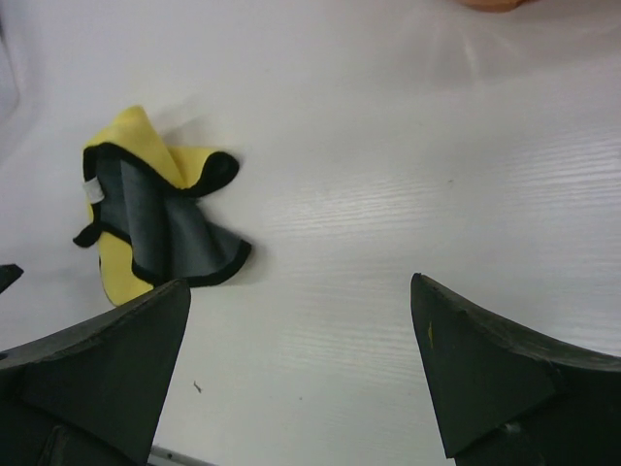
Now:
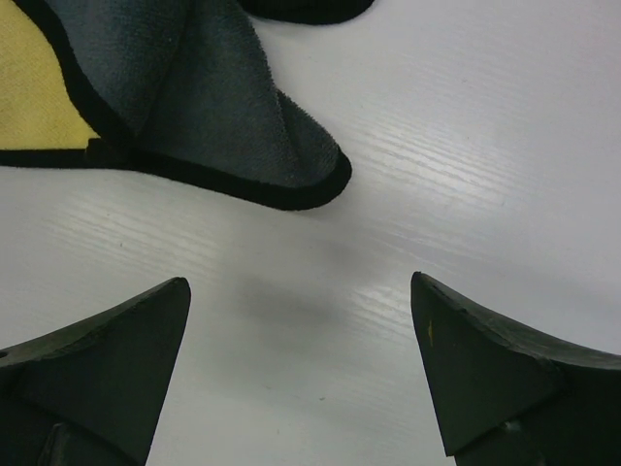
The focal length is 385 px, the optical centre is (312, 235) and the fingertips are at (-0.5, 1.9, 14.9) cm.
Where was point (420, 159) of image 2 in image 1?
[292, 227]
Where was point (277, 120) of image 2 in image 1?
[208, 240]
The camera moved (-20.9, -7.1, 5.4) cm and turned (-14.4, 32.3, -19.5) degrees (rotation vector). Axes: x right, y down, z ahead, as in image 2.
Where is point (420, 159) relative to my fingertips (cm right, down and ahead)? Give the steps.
Same point in image 1: (292, 227)
Lens distortion: small
Without the rotation = (292, 227) rotated by (14.4, -32.3, 19.5) degrees = (62, 61)
Parallax in x = 62 - 420 = -358 px
Pixels from centre = 62 - 312 = -250 px
Depth = (focal length * move right - pixels from centre * move ahead) / parallax = (385 * (-20.9) - (-250) * 5.4) / (-358) = (-8046.5 - (-1350)) / (-358) = -6696.5 / (-358) = 18.7 cm
Right of the camera = (x - centre x) * depth / focal length = (420 - 312) * 18.7 / 385 = 5.2 cm
Down from the camera = (y - centre y) * depth / focal length = (159 - 235) * 18.7 / 385 = -3.7 cm
From the fingertips = (right, down, depth) - fingertips = (5.2, -3.7, 18.7) - (-0.5, 1.9, 14.9) = (5.7, -5.6, 3.8) cm
Between the fingers? no
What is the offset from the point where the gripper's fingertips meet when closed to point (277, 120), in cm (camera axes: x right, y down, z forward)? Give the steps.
Same point in image 1: (208, 240)
Lens distortion: small
Without the rotation = (208, 240) rotated by (14.4, -32.3, 19.5) degrees = (-89, 18)
Parallax in x = -89 - 277 = -366 px
Pixels from centre = -89 - 312 = -401 px
Depth = (focal length * move right - pixels from centre * move ahead) / parallax = (385 * (-20.9) - (-401) * 5.4) / (-366) = (-8046.5 - (-2165.4)) / (-366) = -5881.1 / (-366) = 16.1 cm
Right of the camera = (x - centre x) * depth / focal length = (277 - 312) * 16.1 / 385 = -1.5 cm
Down from the camera = (y - centre y) * depth / focal length = (120 - 235) * 16.1 / 385 = -4.8 cm
From the fingertips = (right, down, depth) - fingertips = (-1.5, -4.8, 16.1) - (-0.5, 1.9, 14.9) = (-1.0, -6.7, 1.2) cm
Between the fingers? no
